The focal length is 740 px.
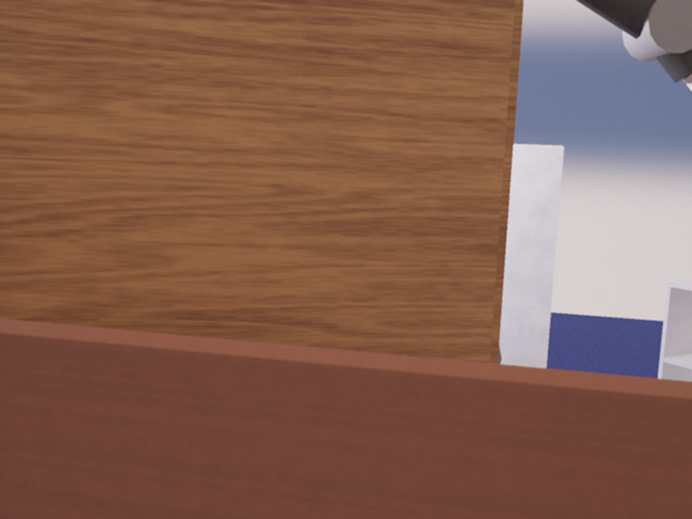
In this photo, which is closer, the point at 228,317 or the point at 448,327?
the point at 228,317

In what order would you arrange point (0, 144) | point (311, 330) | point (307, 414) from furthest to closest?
1. point (311, 330)
2. point (0, 144)
3. point (307, 414)

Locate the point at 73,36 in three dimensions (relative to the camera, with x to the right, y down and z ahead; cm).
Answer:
(-19.7, -16.1, 53.2)

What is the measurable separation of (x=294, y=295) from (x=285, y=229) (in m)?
0.053

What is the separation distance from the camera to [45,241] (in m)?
0.547

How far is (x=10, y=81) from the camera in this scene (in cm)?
52.8

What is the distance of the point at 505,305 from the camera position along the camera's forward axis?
203.2 centimetres

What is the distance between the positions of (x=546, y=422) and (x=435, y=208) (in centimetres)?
39.0

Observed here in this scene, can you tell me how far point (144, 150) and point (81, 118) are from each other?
0.162ft

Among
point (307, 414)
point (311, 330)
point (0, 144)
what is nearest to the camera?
point (307, 414)

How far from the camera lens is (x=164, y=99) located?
0.550 m

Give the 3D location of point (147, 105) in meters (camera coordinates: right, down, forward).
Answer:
(-0.148, -0.114, 0.548)

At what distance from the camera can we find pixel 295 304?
23.25 inches

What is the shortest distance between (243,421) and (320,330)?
0.355 metres

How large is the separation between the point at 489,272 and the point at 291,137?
200mm

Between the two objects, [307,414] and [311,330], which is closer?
[307,414]

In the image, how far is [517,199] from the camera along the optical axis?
1992 mm

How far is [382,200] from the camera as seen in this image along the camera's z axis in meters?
0.593

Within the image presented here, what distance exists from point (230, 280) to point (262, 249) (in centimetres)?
3.5

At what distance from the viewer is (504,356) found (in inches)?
80.68

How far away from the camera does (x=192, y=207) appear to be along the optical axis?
565 millimetres

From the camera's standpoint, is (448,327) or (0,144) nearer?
(0,144)

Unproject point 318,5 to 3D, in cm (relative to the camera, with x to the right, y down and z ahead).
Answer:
(-2.1, -19.4, 56.3)
